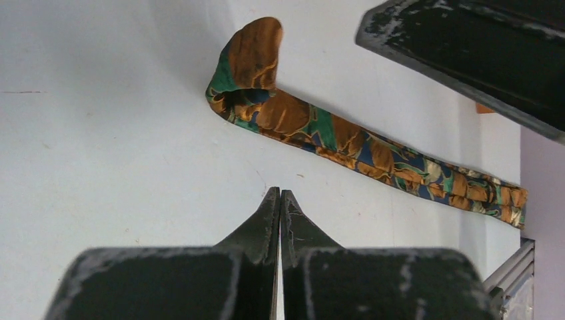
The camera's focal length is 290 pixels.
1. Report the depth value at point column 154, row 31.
around 6.5 inches
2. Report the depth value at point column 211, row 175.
around 7.4 inches
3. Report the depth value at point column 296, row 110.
around 8.4 inches
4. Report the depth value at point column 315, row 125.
around 8.7 inches
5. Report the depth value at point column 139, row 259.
around 1.3 inches
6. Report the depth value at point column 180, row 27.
around 6.8 inches
